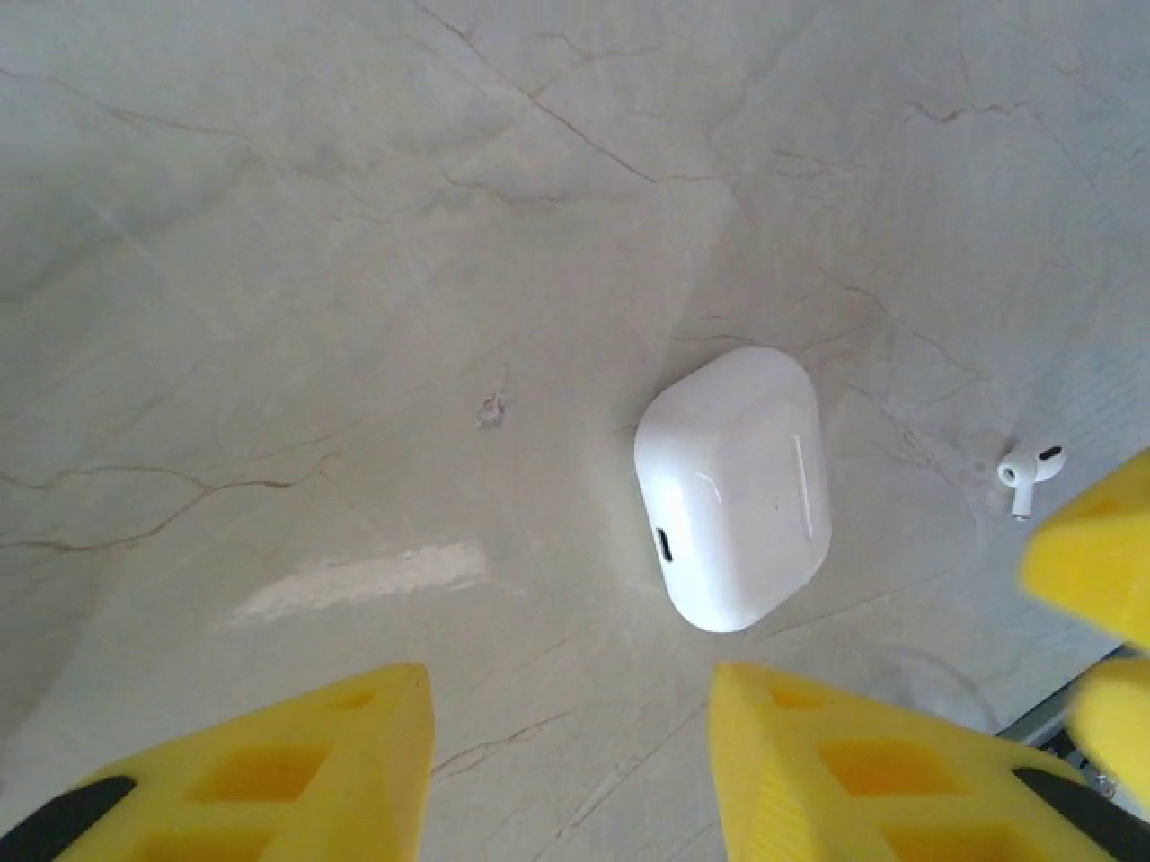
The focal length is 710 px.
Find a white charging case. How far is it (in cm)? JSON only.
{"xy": [728, 444], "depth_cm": 13.6}
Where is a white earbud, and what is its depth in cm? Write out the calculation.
Position in the image: (1028, 466)
Edge pixels: (1003, 459), (1039, 482)
Apparent span = √((1039 - 1003)² + (482 - 459)²) = 43 px
Real span ≈ 1.5 cm
Distance from the camera = focal length · real span / apparent span = 710 · 1.5 / 43 = 24.8 cm
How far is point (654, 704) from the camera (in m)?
0.169
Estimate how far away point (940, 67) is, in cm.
18.6
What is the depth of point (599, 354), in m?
0.138
